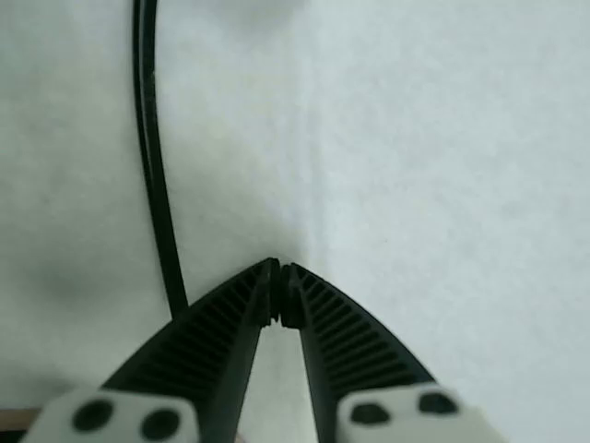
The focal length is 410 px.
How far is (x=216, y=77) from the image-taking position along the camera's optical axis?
10.3 cm

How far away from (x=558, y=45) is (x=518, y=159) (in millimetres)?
30

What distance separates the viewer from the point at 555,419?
0.503ft

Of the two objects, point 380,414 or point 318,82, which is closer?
point 380,414

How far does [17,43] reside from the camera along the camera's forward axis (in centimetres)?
9.7

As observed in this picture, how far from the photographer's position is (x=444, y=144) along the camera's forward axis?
0.375ft

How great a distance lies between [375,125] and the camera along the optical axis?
111 millimetres

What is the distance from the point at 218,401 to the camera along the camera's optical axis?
0.080 m

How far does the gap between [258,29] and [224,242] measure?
0.056 meters

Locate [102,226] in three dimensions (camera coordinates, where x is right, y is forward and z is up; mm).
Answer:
(-55, 114, -1)

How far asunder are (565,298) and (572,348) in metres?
0.021

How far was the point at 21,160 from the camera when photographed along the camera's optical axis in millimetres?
106

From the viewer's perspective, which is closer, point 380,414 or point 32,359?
point 380,414

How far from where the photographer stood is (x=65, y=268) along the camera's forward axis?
118mm

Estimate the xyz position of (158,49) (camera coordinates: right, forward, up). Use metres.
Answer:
(-0.035, 0.100, 0.041)

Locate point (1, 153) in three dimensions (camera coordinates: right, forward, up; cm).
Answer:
(-7.7, 10.5, 1.7)

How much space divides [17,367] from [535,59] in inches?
6.80

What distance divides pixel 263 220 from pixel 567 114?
0.292 feet

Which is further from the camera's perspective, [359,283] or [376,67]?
[359,283]

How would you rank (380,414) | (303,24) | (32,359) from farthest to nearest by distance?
1. (32,359)
2. (303,24)
3. (380,414)

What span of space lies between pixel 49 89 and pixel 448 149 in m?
0.103

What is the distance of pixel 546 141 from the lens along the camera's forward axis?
0.383ft

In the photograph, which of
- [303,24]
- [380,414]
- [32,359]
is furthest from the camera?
[32,359]
